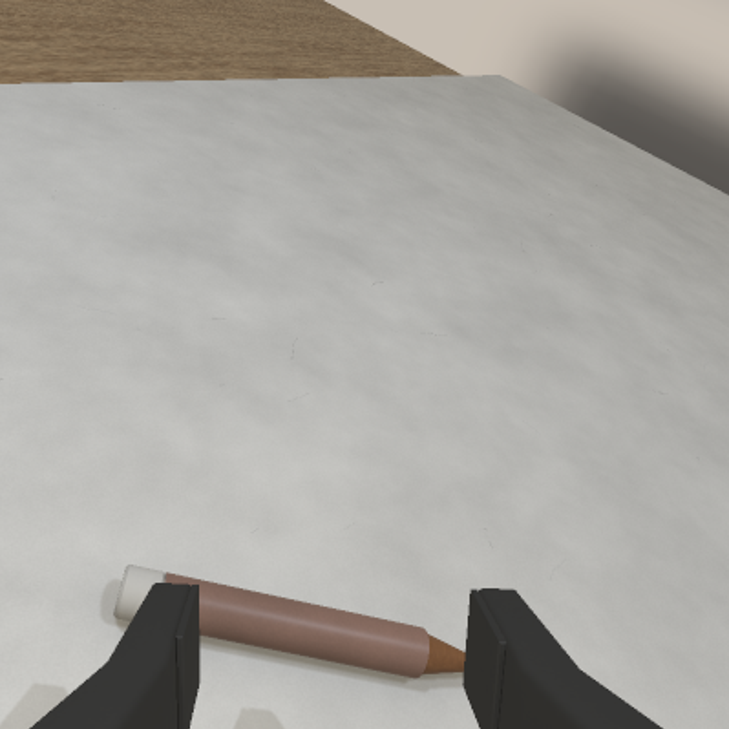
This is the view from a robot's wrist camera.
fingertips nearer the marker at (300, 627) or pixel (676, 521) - The marker at (300, 627).
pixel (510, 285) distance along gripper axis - 36.5 cm.
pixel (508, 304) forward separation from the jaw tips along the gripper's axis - 33.9 cm.
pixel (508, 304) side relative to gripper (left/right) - Right.
